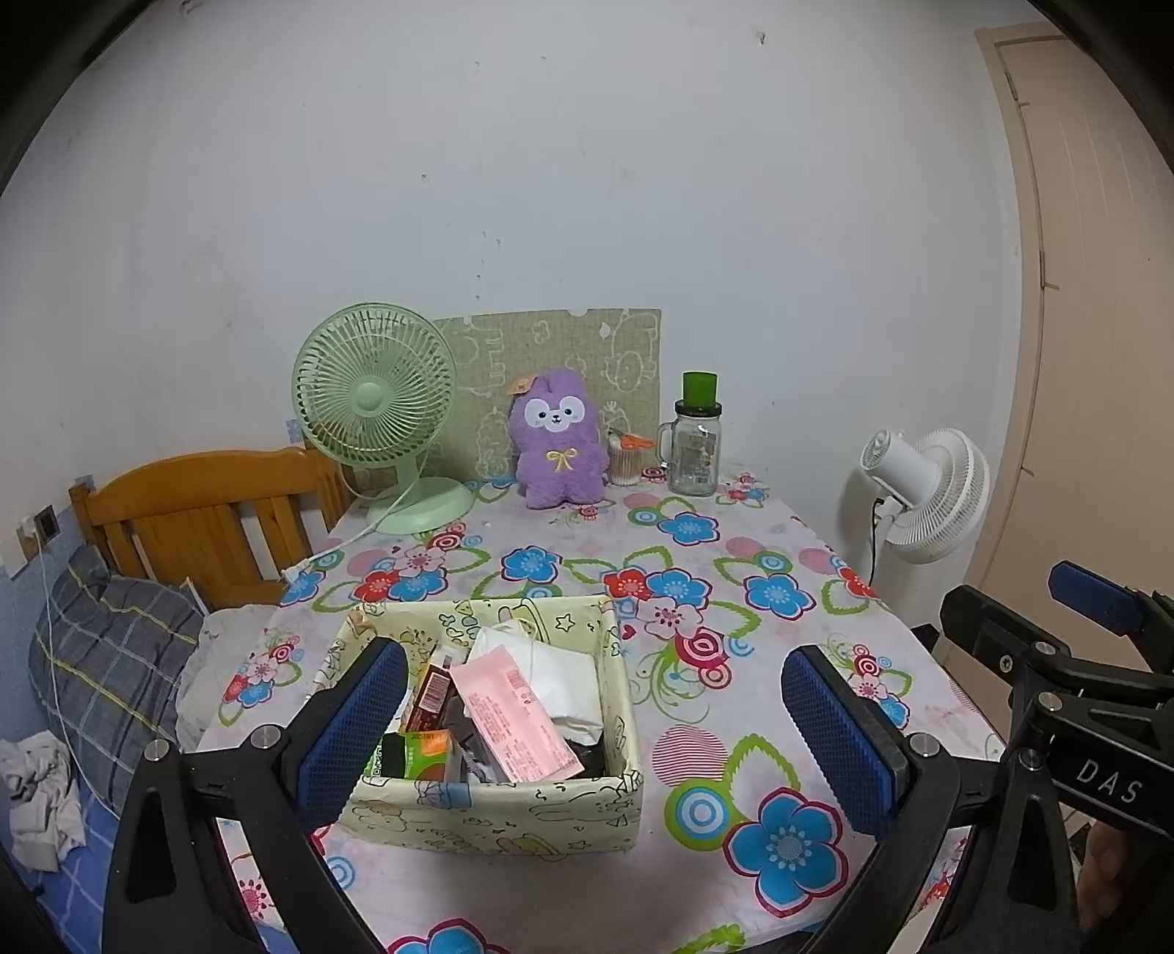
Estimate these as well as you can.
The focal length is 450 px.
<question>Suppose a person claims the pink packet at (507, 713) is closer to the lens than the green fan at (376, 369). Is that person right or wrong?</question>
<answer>right</answer>
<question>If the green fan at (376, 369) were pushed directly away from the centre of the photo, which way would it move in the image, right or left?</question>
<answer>left</answer>
